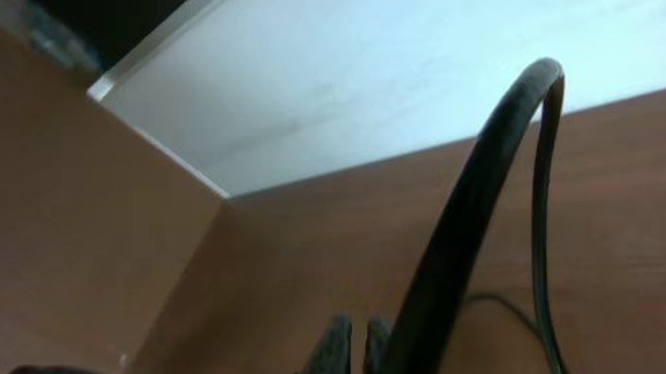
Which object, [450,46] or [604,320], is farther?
[450,46]

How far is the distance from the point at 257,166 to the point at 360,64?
1.354 feet

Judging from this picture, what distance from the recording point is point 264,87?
757 mm

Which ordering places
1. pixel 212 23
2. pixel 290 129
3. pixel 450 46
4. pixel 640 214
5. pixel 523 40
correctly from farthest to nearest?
pixel 290 129 → pixel 212 23 → pixel 450 46 → pixel 523 40 → pixel 640 214

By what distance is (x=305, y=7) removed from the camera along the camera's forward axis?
23.36 inches

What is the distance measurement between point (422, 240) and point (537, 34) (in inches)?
11.81

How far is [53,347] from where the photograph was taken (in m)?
0.843

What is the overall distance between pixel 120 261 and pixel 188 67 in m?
0.438

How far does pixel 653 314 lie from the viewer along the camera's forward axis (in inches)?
14.45

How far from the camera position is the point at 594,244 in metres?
0.440

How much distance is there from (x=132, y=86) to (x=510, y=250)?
76.5 cm

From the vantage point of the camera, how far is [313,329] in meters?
0.640

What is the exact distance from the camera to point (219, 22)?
0.673 m

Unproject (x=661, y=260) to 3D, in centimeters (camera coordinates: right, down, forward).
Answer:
(30.5, 6.8, 38.8)

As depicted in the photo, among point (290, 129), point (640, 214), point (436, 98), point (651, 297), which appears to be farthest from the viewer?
point (290, 129)

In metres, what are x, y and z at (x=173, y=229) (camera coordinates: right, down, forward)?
(-0.360, 0.095, 1.032)

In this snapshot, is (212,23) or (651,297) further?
(212,23)

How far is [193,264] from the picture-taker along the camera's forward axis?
1032mm

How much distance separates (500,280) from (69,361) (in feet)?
2.625

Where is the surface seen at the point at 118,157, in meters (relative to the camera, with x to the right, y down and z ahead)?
(-0.458, -0.065, 0.977)

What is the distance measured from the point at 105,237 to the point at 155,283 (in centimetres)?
14.3

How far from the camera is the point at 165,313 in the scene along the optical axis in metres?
0.972

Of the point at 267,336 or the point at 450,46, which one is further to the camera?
the point at 267,336
